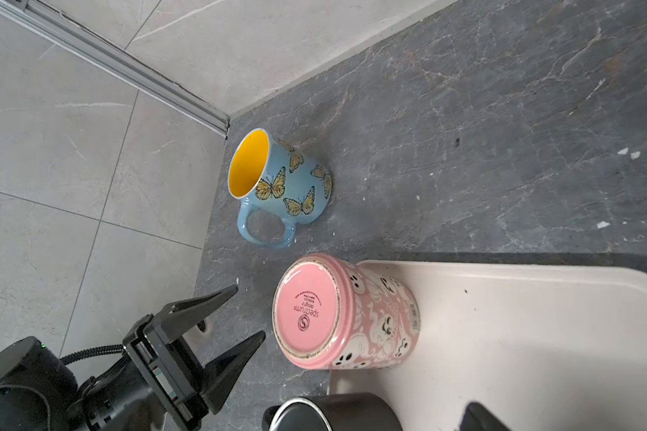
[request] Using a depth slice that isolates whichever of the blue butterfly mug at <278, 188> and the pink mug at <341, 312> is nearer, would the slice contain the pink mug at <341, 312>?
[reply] Yes.
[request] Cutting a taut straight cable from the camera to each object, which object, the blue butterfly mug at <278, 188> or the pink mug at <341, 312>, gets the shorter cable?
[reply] The pink mug.
